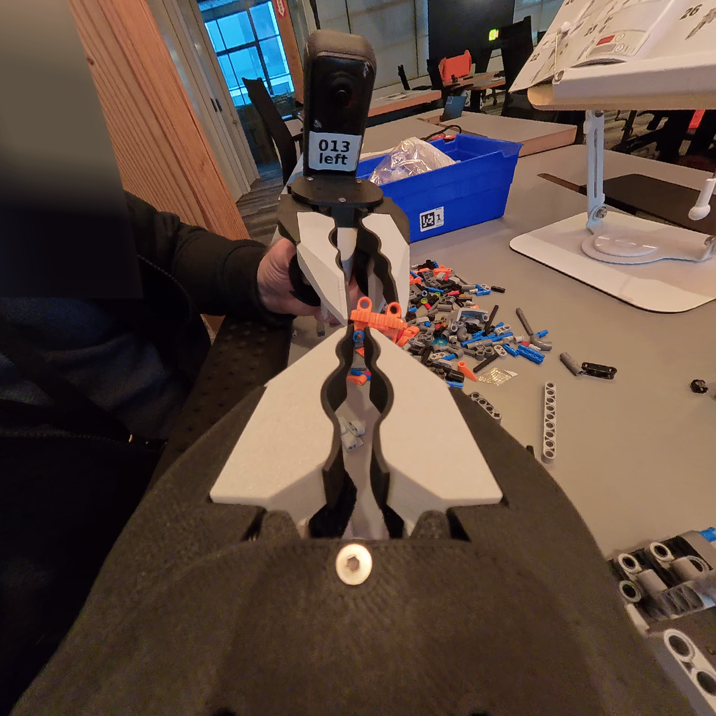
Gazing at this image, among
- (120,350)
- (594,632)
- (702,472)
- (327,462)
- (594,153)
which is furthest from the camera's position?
(594,153)

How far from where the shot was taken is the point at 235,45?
484.7 cm

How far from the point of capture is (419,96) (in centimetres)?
158.4

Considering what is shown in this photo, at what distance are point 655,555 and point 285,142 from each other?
2482 millimetres

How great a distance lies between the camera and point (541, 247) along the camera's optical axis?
0.41 m

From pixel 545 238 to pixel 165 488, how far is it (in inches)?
20.24

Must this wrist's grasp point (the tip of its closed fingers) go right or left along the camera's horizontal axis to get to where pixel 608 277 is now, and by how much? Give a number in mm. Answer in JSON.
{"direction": "right", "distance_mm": 280}

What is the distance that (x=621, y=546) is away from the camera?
168mm

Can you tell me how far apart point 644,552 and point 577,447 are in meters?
0.08

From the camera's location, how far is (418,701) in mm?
37

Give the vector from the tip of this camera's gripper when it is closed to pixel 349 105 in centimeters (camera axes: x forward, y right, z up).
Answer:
(5.2, -0.6, 15.7)

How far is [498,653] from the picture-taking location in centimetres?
4.1

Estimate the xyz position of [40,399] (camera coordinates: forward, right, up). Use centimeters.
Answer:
(22.1, -23.4, -3.1)

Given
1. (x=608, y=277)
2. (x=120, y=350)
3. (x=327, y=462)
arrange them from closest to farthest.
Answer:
(x=327, y=462) < (x=120, y=350) < (x=608, y=277)

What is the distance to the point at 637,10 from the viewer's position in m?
0.27

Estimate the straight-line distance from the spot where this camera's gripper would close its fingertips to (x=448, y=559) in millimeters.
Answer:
114

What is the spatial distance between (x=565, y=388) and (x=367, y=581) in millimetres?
263

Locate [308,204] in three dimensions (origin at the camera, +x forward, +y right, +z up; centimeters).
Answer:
(22.1, -3.6, 11.3)

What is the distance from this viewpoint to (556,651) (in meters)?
0.04

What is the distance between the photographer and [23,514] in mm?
187

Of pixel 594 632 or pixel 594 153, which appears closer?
pixel 594 632

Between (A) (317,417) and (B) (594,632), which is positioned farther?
(A) (317,417)

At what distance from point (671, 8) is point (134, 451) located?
1.887 feet

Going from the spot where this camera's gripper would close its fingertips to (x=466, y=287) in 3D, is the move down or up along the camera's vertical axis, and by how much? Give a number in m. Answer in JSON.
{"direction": "up", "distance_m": 0.073}

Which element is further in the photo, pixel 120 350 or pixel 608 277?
pixel 608 277

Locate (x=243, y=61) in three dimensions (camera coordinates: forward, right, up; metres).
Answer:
(4.967, -1.890, 4.899)

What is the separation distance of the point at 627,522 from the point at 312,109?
0.33m
